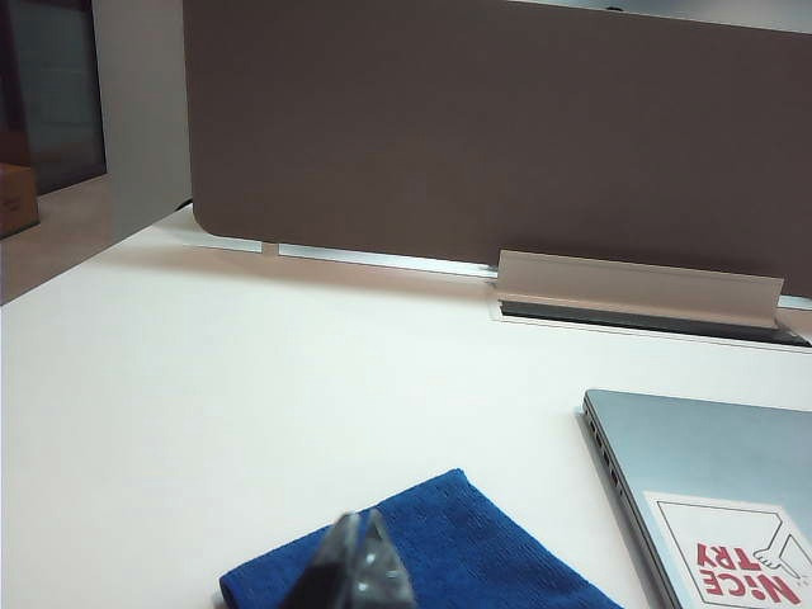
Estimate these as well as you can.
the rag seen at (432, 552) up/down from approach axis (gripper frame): 19.1 centimeters down.
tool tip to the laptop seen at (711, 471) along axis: 23.4 centimeters.
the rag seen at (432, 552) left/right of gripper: Right.
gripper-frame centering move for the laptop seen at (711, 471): 21.1 centimeters right, then 21.6 centimeters down.
